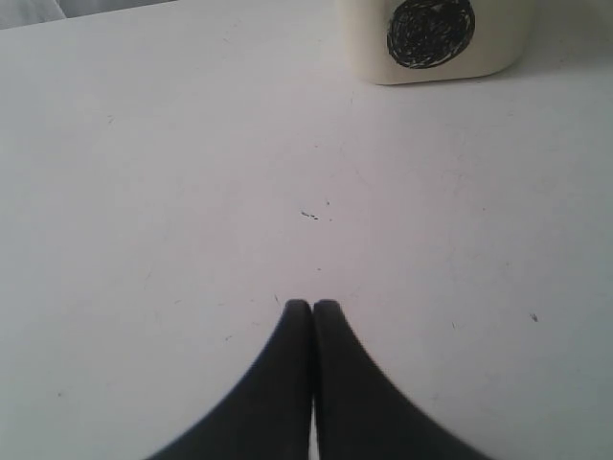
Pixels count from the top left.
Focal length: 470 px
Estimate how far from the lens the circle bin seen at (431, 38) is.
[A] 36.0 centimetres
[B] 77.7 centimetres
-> [A] 36.0 centimetres
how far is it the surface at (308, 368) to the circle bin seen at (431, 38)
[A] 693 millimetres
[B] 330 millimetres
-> [B] 330 millimetres
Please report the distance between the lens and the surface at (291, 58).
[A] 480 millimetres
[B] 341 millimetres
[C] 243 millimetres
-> [A] 480 millimetres
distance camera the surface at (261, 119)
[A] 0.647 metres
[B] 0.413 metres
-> [B] 0.413 metres
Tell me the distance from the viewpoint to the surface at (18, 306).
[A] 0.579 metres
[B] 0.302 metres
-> [B] 0.302 metres
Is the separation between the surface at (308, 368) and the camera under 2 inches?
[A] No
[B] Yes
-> [A] No
